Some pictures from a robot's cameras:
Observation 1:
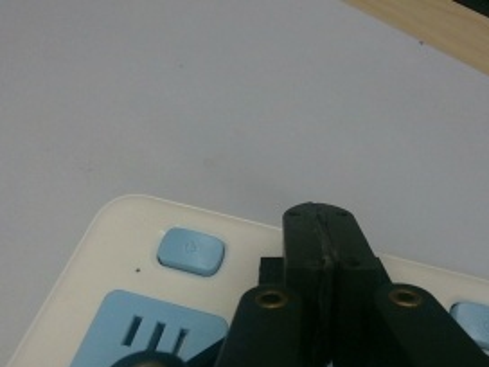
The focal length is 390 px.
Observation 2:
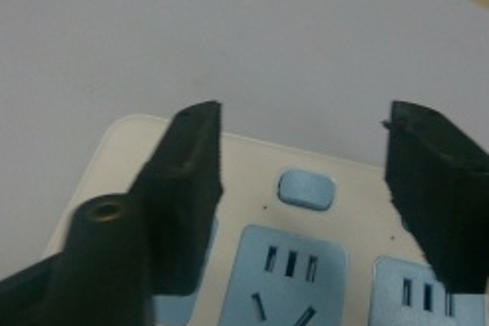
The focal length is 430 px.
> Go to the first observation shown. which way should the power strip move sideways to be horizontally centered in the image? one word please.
Right.
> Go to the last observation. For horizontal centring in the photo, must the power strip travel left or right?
Left.
